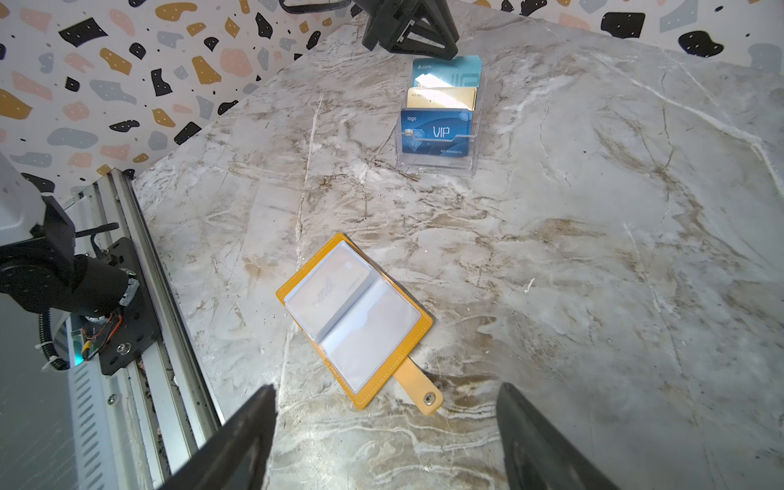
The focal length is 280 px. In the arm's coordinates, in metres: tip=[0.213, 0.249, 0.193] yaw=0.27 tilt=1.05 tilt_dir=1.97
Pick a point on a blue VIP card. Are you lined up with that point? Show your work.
Blue VIP card: at (434, 128)
Where the gripper would land if lowered vertically: (425, 415)
Gap right in the image ≈ 0.038 m
Gap up in the image ≈ 0.294 m
Image right, in the arm's axes = (cos(yaw), sin(yaw)) = (cos(0.27), sin(0.27)) = (0.964, 0.267)
Image up, in the arm's axes = (-sin(yaw), cos(yaw)) = (-0.267, 0.964)
Move = gap right × image right + gap up × image up = 0.038 × (0.964, 0.267) + 0.294 × (-0.267, 0.964) = (-0.042, 0.294) m
Goal = tip + move = (0.213, 0.249) + (-0.042, 0.294) = (0.171, 0.543) m
Distance to move = √((-0.042)² + 0.294²) = 0.297 m
Lined up (within 0.02 m)? 0.297 ≥ 0.02, so no
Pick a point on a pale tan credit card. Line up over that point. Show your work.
Pale tan credit card: at (447, 97)
Where the gripper would land if lowered vertically: (425, 415)
Gap right in the image ≈ 0.059 m
Gap up in the image ≈ 0.321 m
Image right, in the arm's axes = (cos(yaw), sin(yaw)) = (cos(0.27), sin(0.27)) = (0.964, 0.267)
Image up, in the arm's axes = (-sin(yaw), cos(yaw)) = (-0.267, 0.964)
Move = gap right × image right + gap up × image up = 0.059 × (0.964, 0.267) + 0.321 × (-0.267, 0.964) = (-0.029, 0.325) m
Goal = tip + move = (0.213, 0.249) + (-0.029, 0.325) = (0.184, 0.574) m
Distance to move = √((-0.029)² + 0.325²) = 0.326 m
Lined up before moving (within 0.02 m)? 0.326 ≥ 0.02, so no
